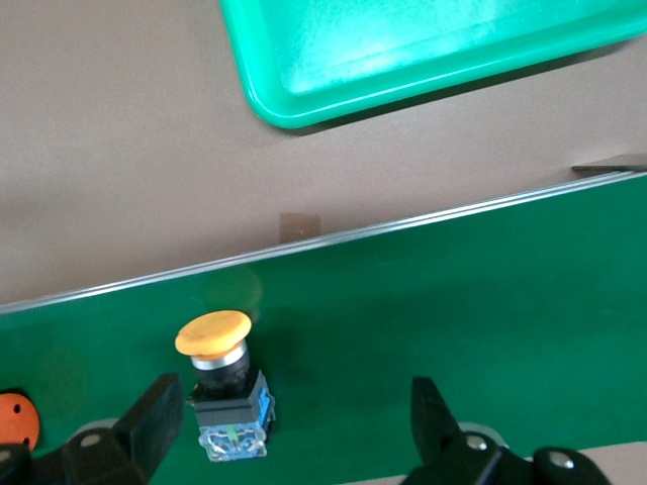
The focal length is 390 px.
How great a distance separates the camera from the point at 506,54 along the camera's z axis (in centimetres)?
22.7

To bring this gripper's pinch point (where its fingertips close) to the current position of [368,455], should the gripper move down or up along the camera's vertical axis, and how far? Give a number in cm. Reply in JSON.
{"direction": "down", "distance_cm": 6.7}

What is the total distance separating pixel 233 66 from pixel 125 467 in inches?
9.58

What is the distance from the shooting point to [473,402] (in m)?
0.22

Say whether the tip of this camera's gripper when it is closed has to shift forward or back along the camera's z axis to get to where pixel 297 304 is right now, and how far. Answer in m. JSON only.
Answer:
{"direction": "forward", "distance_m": 0.054}

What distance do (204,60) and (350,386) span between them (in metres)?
0.23

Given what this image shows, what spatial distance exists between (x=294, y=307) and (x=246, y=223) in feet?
0.30

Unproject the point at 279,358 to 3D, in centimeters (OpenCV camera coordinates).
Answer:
(-2.7, 6.6, 22.5)

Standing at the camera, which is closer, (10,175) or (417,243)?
(417,243)

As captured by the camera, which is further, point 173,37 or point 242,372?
point 173,37

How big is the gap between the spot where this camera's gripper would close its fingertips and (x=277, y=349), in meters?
0.06

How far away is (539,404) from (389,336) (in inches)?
3.67

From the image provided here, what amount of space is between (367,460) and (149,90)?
28.1 centimetres

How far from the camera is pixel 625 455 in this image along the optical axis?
0.30 meters

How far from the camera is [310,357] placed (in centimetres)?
22.3

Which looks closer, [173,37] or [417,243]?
[417,243]

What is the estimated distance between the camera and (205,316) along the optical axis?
218 millimetres

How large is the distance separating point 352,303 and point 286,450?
103 millimetres

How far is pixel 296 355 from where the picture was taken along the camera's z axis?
22.4 cm

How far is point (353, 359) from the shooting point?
22.2cm

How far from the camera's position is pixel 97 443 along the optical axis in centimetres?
10.4

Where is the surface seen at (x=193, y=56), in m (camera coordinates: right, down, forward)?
(-0.090, -0.127, 0.262)

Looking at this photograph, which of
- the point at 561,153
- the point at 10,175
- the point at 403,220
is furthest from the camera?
the point at 10,175

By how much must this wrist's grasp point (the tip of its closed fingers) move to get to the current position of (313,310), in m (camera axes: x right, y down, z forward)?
(0.004, -0.023, 0.054)

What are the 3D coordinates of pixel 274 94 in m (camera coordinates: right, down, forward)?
(-0.033, -0.096, 0.251)

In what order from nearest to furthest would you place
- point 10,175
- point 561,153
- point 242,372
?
point 242,372 < point 561,153 < point 10,175

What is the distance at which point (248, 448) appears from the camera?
0.20 m
